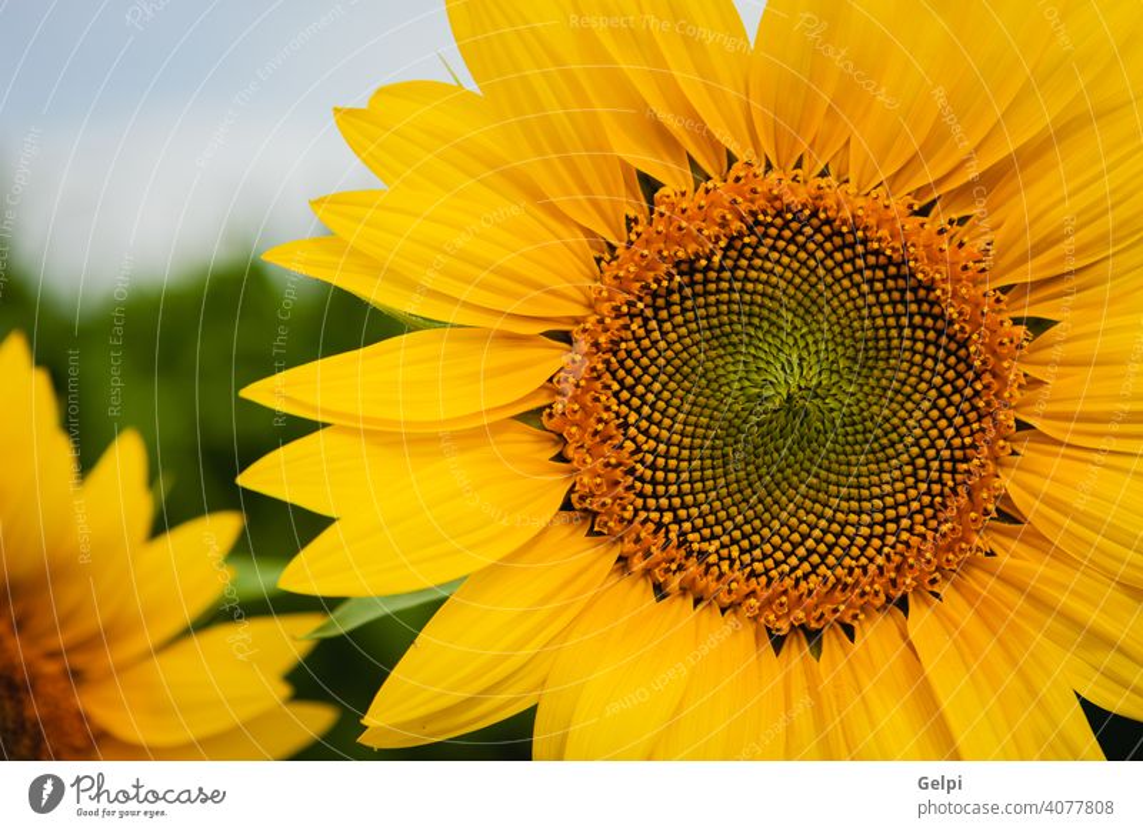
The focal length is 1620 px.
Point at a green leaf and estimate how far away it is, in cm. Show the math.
Pixel: (377, 610)
Edges: (305, 636), (462, 581)
Apparent span = sqrt((462 - 305)**2 + (636 - 581)**2) = 166 px
Actual span ~ 4.0 cm
Depth = focal length * actual span / apparent span = 1620 * 4.0 / 166 = 39.0 cm
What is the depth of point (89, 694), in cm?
39.6
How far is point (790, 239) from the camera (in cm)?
39.5
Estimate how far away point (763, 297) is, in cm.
40.0
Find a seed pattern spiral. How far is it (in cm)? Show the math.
Pixel: (790, 399)
Edges: (567, 360), (1009, 433)
Apparent span = sqrt((1009 - 567)**2 + (433 - 360)**2) = 448 px
Actual span ~ 11.0 cm
Depth = focal length * actual span / apparent span = 1620 * 11.0 / 448 = 39.8 cm
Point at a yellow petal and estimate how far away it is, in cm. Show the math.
Pixel: (419, 380)
Edges: (247, 397), (559, 366)
Apparent span = sqrt((559 - 247)**2 + (397 - 366)**2) = 314 px
Actual span ~ 7.4 cm
Depth = focal length * actual span / apparent span = 1620 * 7.4 / 314 = 38.2 cm
